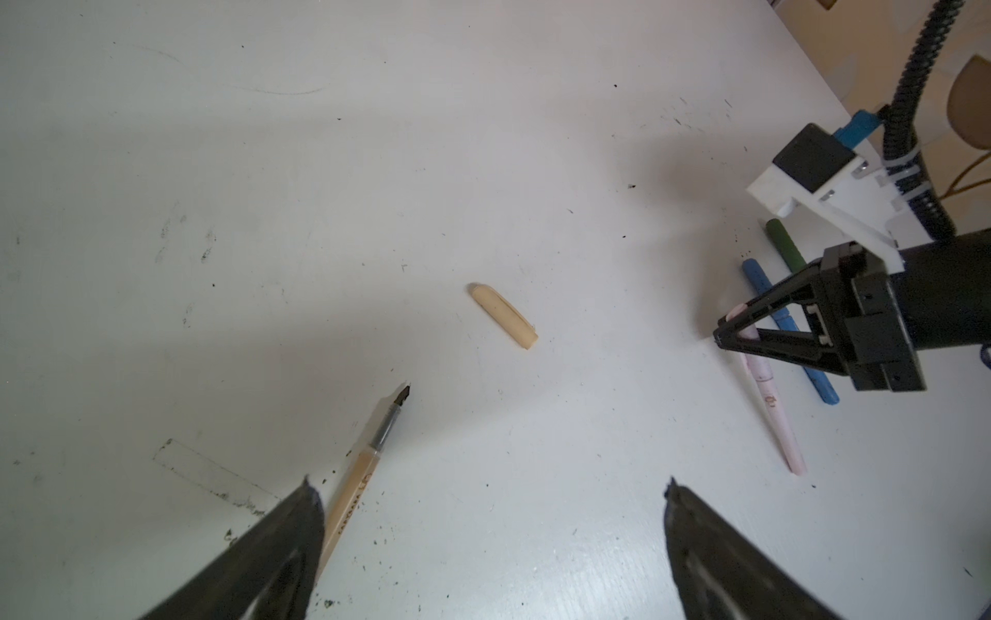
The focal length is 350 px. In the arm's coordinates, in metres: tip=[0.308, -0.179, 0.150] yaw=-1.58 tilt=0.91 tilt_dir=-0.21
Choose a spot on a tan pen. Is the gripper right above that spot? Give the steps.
Tan pen: pixel (359, 474)
Spot straight below the gripper: (437, 490)
Offset right in the image ≈ -0.046 m
Offset up in the image ≈ 0.009 m
Image right, in the arm's axes = (cos(yaw), sin(yaw)) = (cos(-1.58), sin(-1.58)) = (-0.009, -1.000)
Image up, in the arm's axes = (-sin(yaw), cos(yaw)) = (1.000, -0.009)
Move = offset right * image right + offset up * image up = -0.046 * (-0.009, -1.000) + 0.009 * (1.000, -0.009) = (0.009, 0.046) m
Goal = tip + move = (0.308, -0.179) + (0.009, 0.046) = (0.317, -0.133) m
Length of the move = sqrt(0.009^2 + 0.046^2) = 0.047 m
Lined up (within 0.02 m)? 0.047 >= 0.02, so no
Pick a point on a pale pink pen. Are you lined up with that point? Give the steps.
Pale pink pen: pixel (758, 367)
Spot straight below the gripper: (437, 490)
Offset right in the image ≈ 0.259 m
Offset up in the image ≈ 0.083 m
Image right, in the arm's axes = (cos(yaw), sin(yaw)) = (cos(-1.58), sin(-1.58)) = (-0.009, -1.000)
Image up, in the arm's axes = (-sin(yaw), cos(yaw)) = (1.000, -0.009)
Move = offset right * image right + offset up * image up = 0.259 * (-0.009, -1.000) + 0.083 * (1.000, -0.009) = (0.081, -0.260) m
Goal = tip + move = (0.308, -0.179) + (0.081, -0.260) = (0.389, -0.439) m
Length of the move = sqrt(0.081^2 + (-0.260)^2) = 0.272 m
Lined up (within 0.02 m)? 0.272 >= 0.02, so no
